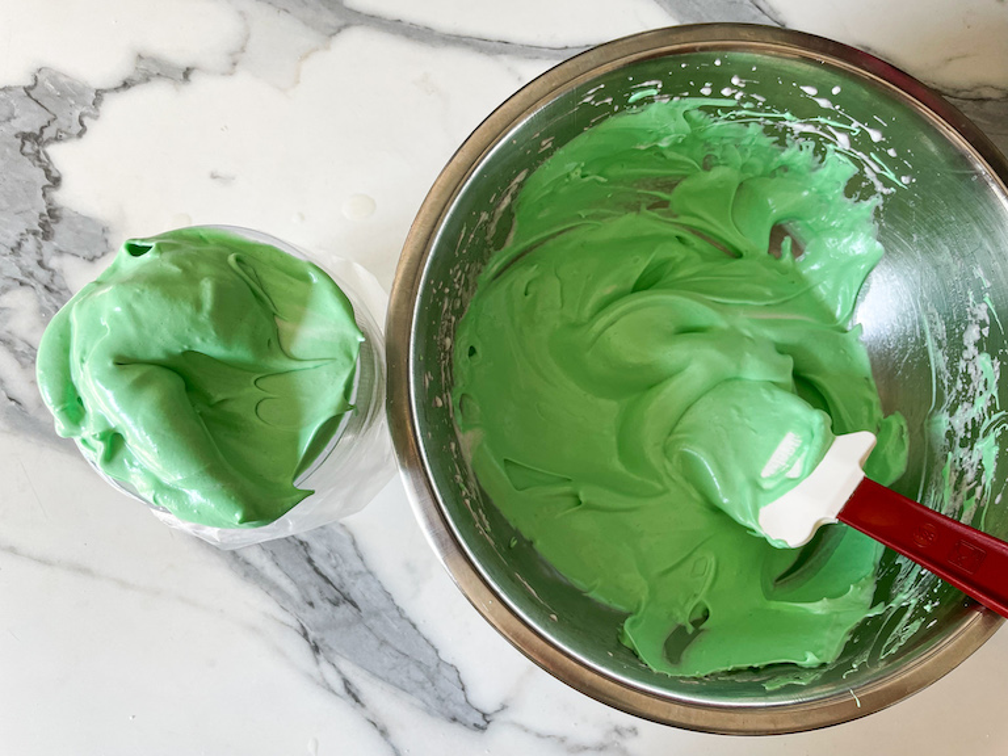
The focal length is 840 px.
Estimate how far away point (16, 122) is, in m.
0.38
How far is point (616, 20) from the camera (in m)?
0.38
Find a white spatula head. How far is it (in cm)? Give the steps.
Pixel: (818, 492)
Edge pixels: (772, 540), (874, 435)
Span in the image = √((874 − 772)² + (540 − 435)²) = 146 px
True span ≈ 5.6 cm
Distance from the camera = focal length × true span ÷ span in the image = 840 × 5.6 ÷ 146 = 32.2 cm
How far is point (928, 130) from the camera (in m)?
0.31
